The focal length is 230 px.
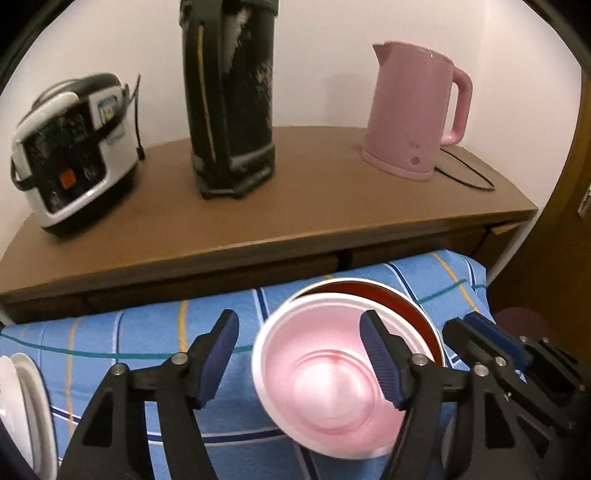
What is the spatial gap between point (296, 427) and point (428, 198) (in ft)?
1.076

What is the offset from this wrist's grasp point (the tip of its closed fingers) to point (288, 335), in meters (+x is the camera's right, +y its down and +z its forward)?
(-0.006, 0.018, 0.013)

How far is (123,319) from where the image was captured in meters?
0.182

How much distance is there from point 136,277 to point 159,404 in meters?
0.190

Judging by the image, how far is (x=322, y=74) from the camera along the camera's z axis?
0.411m

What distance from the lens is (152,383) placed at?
0.204 feet

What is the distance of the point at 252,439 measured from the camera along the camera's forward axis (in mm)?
129

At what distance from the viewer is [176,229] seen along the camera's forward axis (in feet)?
0.716

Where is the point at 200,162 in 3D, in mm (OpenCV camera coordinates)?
(-110, -104, 226)

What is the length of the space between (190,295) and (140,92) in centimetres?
47.7

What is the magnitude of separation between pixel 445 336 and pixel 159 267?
24.3 centimetres

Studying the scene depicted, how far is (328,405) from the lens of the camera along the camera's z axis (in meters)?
0.136

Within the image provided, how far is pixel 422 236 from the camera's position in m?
0.280

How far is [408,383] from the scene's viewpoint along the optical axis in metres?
0.064

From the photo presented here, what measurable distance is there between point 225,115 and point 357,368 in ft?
0.834

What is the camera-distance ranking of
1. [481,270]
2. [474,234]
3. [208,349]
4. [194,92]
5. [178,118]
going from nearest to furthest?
[208,349], [194,92], [481,270], [474,234], [178,118]

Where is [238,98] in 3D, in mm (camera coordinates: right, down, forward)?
(-59, -157, 185)

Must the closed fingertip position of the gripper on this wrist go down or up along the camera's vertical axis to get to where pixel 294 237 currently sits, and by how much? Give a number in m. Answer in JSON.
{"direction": "up", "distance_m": 0.051}

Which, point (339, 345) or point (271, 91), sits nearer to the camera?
point (339, 345)

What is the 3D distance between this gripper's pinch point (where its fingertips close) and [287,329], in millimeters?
20

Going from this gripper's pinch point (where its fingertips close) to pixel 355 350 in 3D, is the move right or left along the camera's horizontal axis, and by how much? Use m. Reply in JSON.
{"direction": "right", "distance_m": 0.045}

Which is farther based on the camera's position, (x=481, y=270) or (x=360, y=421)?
(x=481, y=270)

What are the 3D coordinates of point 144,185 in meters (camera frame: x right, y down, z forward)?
(-0.237, -0.106, 0.283)

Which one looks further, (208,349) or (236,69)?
(236,69)

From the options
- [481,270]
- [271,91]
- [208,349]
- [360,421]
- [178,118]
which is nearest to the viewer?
[208,349]

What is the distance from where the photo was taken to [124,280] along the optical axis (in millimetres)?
188

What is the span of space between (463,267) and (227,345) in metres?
0.326
